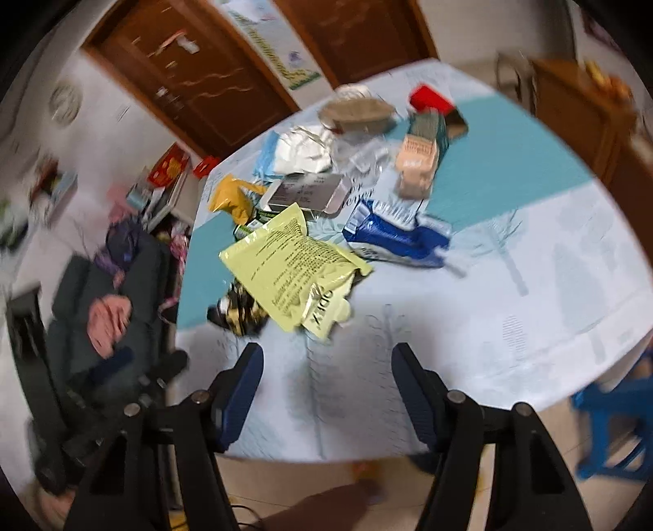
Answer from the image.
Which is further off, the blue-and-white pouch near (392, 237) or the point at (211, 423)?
The blue-and-white pouch near (392, 237).
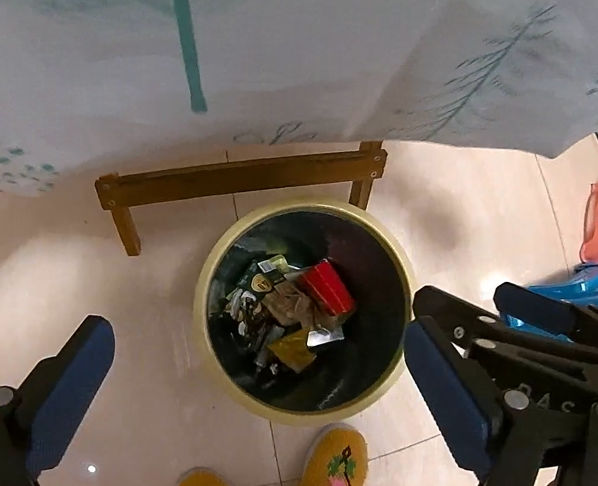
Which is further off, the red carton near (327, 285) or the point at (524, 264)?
The point at (524, 264).
